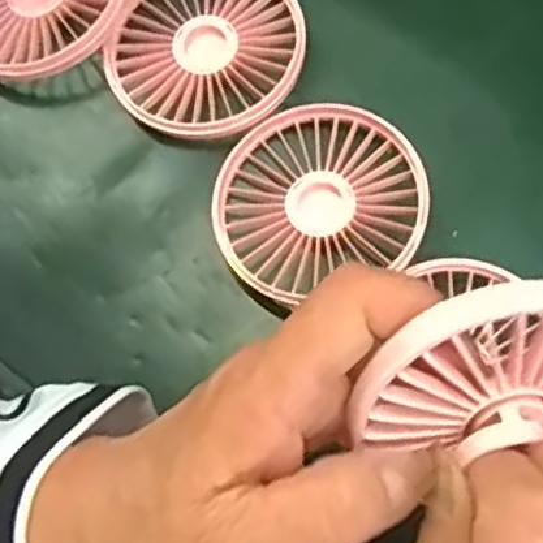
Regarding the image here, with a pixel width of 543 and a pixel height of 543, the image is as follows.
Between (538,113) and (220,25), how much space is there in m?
0.150

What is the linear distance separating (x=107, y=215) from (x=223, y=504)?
0.185 meters

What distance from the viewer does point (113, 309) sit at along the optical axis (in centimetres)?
35.7

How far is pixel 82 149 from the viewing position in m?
0.378

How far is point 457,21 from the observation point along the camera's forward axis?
37.8 centimetres

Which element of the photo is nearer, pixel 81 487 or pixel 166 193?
pixel 81 487

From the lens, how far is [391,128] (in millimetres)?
350

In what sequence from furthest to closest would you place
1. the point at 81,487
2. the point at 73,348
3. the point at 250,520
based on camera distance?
the point at 73,348, the point at 81,487, the point at 250,520

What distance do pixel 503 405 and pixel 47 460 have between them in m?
0.137

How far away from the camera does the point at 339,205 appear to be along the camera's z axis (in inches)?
13.74

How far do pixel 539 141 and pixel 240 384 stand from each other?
21.1 cm

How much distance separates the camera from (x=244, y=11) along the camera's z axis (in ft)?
1.221

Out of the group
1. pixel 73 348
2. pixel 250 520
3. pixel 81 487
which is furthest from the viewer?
pixel 73 348

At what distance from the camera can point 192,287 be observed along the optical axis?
0.359 meters

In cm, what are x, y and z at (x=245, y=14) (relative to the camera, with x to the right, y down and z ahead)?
(-1.2, -11.7, 37.2)

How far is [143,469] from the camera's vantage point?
9.12 inches

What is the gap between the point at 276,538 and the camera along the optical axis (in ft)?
0.694

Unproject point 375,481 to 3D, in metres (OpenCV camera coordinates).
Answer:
(0.027, 0.053, 0.215)

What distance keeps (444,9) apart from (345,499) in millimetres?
255

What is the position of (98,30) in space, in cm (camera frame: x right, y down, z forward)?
(-7.6, -10.5, 36.1)

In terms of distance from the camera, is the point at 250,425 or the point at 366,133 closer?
the point at 250,425

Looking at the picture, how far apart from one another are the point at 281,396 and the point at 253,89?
0.192m

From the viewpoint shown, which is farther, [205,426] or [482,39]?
[482,39]
